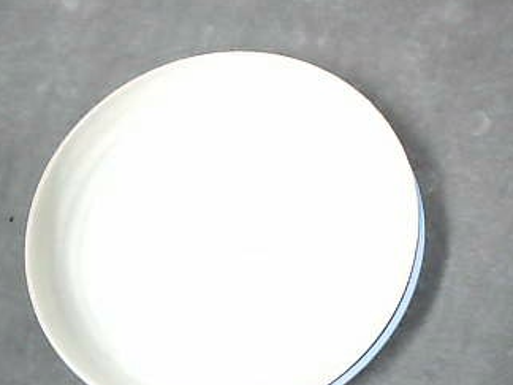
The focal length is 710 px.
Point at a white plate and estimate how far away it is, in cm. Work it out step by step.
Position in the image: (220, 235)
Edges: (43, 332), (404, 151)
Apparent span = √((404 - 43)² + (332 - 151)²) = 404 px
Real span ≈ 20.3 cm
Depth = focal length × real span / apparent span = 710 × 20.3 / 404 = 35.7 cm
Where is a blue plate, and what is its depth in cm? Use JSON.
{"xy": [415, 259], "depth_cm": 33.6}
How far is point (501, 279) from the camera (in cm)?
34.9
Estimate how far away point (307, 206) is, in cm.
38.4
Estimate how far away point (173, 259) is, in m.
0.390
